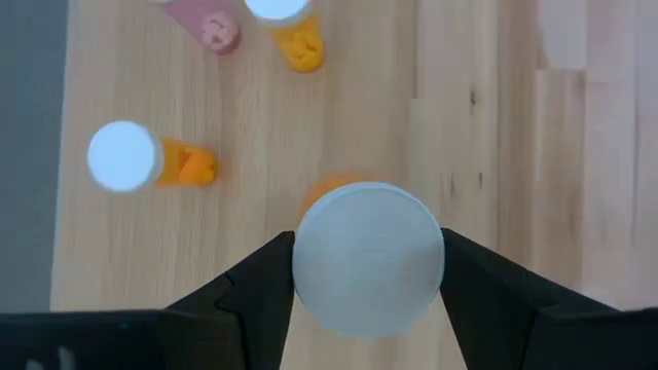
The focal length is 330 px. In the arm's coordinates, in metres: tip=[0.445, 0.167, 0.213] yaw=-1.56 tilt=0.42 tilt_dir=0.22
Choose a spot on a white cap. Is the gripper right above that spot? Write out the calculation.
White cap: at (368, 252)
Spot straight below the gripper: (363, 246)
Error right in the picture: about 0.002 m
Error up in the picture: about 0.000 m
Picture right, in the arm's axes = (cos(yaw), sin(yaw)) = (cos(-1.56), sin(-1.56)) = (0.011, -1.000)
Picture up, in the arm's axes = (-sin(yaw), cos(yaw)) = (1.000, 0.011)
Move = error right * picture right + error up * picture up = 0.002 * (0.011, -1.000) + 0.000 * (1.000, 0.011) = (0.000, -0.002) m
Target = tip + move = (0.445, 0.167) + (0.000, -0.002) = (0.445, 0.165) m
Length of the move = sqrt(0.000^2 + (-0.002)^2) = 0.002 m
Lined up (within 0.02 m)? 0.002 < 0.02, so yes
